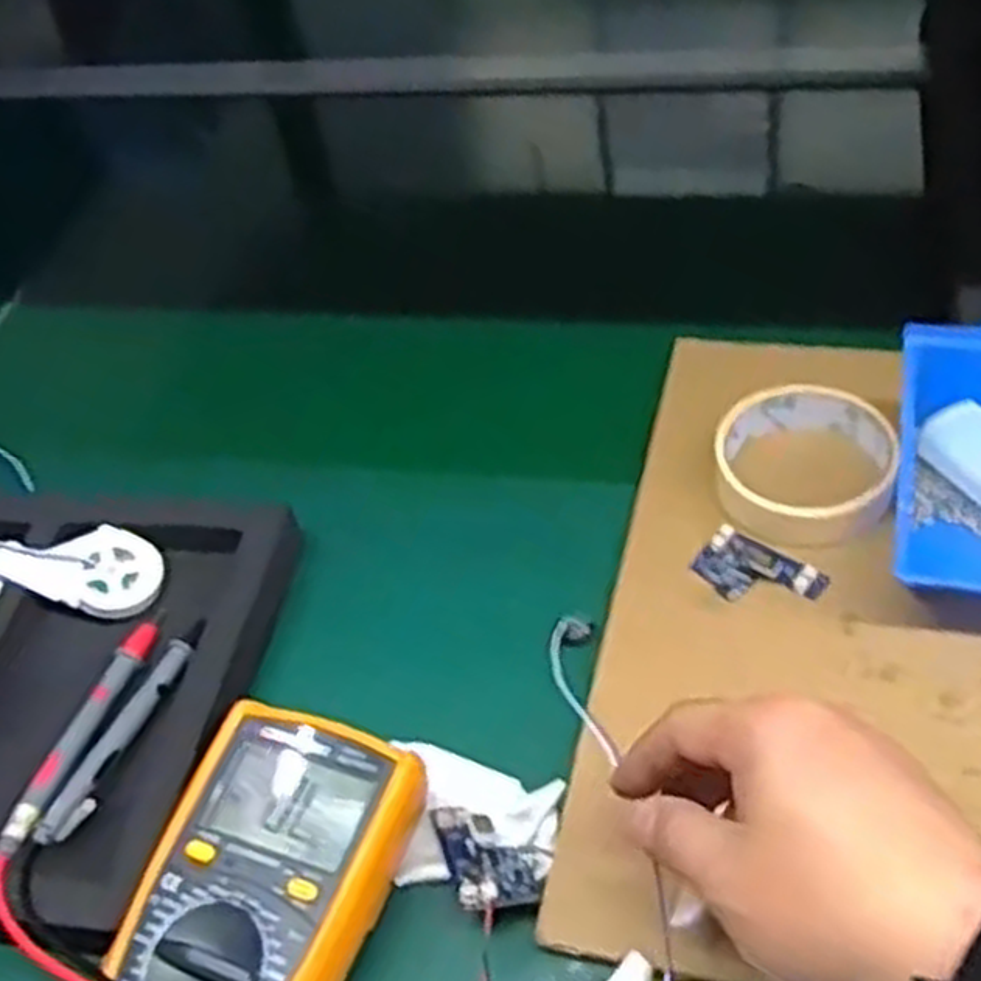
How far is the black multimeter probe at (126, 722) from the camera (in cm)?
51.0
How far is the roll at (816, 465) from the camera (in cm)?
56.5
